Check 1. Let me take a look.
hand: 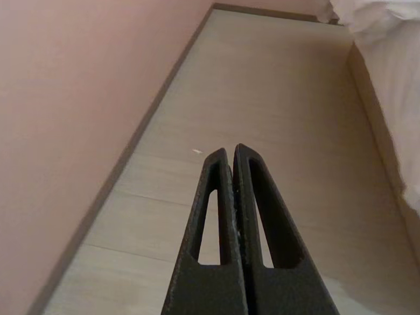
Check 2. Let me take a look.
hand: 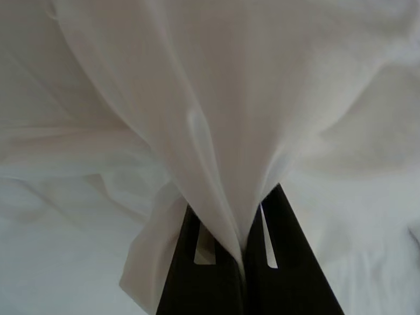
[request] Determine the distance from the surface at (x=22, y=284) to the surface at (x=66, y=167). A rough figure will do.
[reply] Approximately 10 cm.
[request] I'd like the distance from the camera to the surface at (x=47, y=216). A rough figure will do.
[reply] Approximately 29 cm.
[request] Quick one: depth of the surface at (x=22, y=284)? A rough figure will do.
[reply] Approximately 28 cm.
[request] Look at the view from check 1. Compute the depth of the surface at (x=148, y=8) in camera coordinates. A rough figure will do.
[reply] Approximately 112 cm.
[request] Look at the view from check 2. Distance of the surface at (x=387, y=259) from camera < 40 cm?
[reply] No.
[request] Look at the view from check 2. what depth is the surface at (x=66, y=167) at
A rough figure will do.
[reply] Approximately 29 cm.
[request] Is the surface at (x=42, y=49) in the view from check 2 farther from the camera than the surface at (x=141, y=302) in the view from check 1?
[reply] No.
